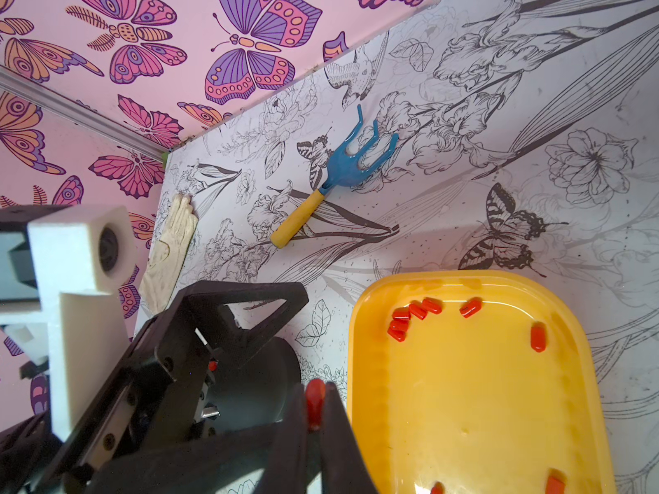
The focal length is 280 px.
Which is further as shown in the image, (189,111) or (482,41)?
(189,111)

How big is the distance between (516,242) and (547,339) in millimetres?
80

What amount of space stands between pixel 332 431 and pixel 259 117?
55.6cm

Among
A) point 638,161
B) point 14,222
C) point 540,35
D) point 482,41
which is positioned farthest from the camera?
point 482,41

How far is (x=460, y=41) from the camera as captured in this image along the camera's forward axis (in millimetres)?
335

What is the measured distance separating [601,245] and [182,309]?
1.039 feet

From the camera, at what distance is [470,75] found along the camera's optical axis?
32.1cm

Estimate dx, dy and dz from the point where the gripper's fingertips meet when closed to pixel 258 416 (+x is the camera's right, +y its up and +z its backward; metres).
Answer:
(-0.070, -0.118, -0.197)

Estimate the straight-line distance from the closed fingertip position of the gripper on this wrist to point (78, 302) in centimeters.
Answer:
10.2

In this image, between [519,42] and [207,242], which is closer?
[519,42]

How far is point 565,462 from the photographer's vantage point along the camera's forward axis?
21.7cm

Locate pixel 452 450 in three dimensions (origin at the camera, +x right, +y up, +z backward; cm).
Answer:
(10.8, -16.9, -25.8)

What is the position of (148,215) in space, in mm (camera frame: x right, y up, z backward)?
(-508, 81, -747)

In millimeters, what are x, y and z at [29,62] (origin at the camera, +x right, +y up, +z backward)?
(-600, 342, -511)

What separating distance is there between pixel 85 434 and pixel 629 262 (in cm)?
34.8

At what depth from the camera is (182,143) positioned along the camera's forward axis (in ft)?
2.40

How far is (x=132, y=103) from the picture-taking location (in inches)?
23.94

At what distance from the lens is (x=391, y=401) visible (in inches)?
11.45

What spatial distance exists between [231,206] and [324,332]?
30.1 cm

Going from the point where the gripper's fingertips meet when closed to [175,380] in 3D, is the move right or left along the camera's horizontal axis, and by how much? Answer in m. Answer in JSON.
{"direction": "left", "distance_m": 0.076}

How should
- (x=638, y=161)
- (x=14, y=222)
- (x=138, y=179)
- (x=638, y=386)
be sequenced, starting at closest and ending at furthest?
1. (x=14, y=222)
2. (x=638, y=386)
3. (x=638, y=161)
4. (x=138, y=179)

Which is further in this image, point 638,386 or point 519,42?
point 519,42

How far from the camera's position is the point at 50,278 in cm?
9.5

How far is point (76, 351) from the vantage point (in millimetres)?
108

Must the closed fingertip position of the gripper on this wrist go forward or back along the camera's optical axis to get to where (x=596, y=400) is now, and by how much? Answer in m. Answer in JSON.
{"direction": "forward", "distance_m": 0.073}

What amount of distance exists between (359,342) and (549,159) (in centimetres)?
23.4

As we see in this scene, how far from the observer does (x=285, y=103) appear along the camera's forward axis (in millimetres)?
495
